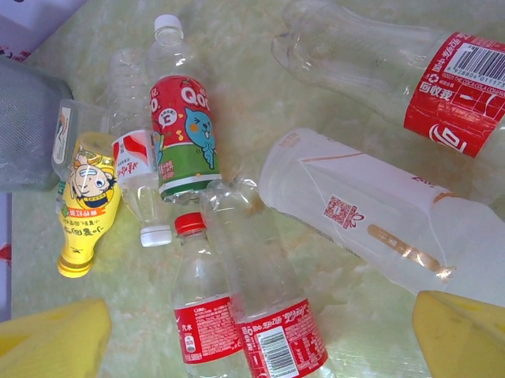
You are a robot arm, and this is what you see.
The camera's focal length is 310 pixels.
- Check: the red label seen at column 456, row 106 lies to the left of the end effector? (yes/no)
- No.
- gripper pushed 130 millimetres where it points... still short of the red-and-green cartoon-labelled bottle seen at column 183, row 135? (yes/no)
- Yes.
- Is the white bottle seen at column 432, row 239 less than 53 millimetres from where the fingers end? (yes/no)
- No.
- State the up/down offset of the red label seen at column 456, row 106 from the gripper's pointing line in the tool frame. Answer in mm.
- 44 millimetres up in the tool frame.
- With respect to the gripper, is the red cap located on the left or on the right?
- Easy: left.
- From the tips of the fingers, how far forward along the approach axis is the red cap? Answer in mm.
- Close to 187 millimetres.
